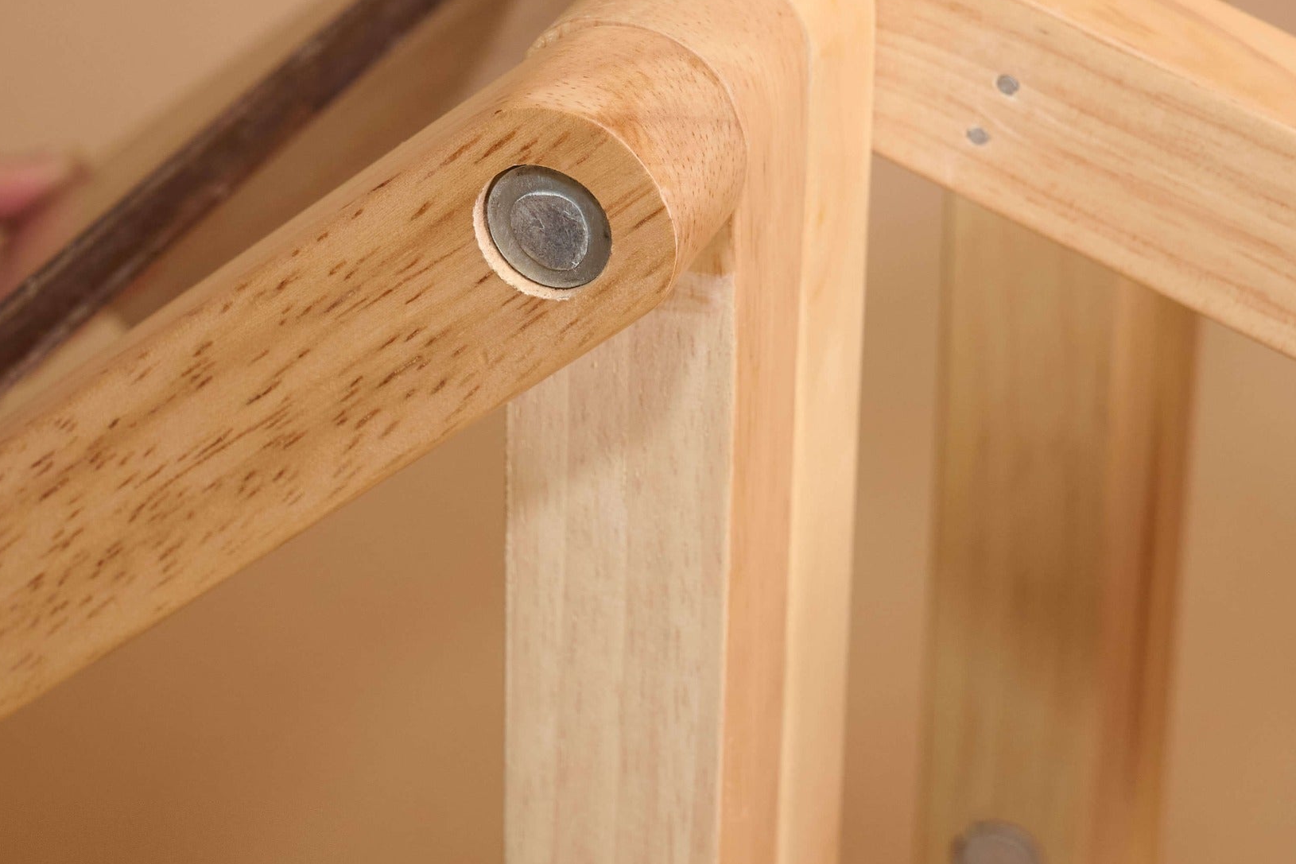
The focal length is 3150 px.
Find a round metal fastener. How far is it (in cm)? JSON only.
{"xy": [547, 226], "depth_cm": 30.8}
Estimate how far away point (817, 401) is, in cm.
36.8
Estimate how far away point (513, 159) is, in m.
0.305
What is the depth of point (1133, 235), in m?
0.357
